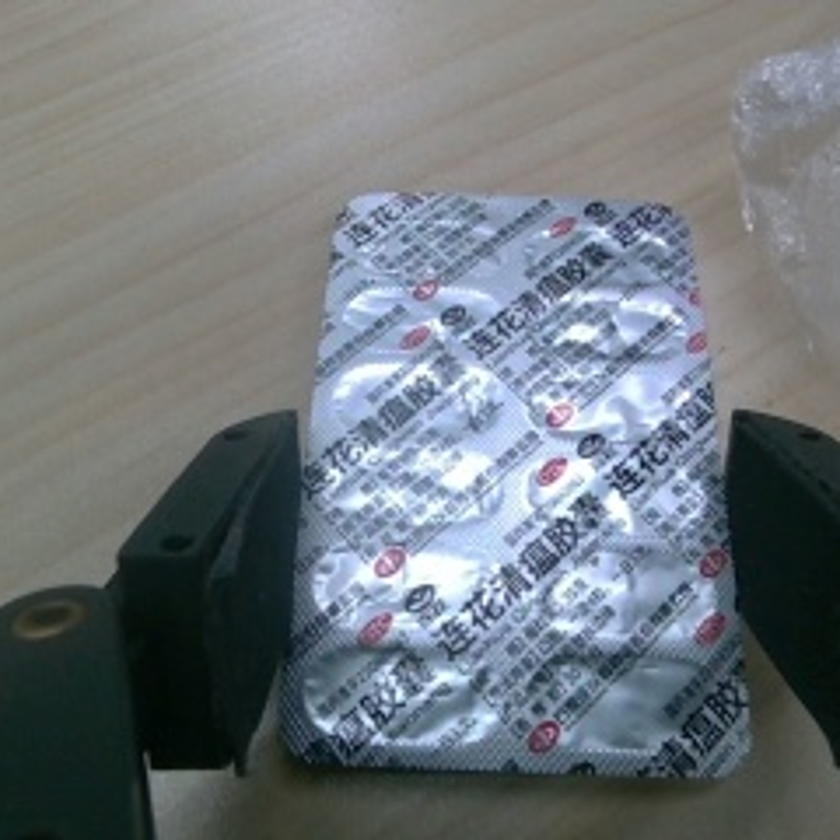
required jaw opening for the silver blister pack ... 0.05 metres
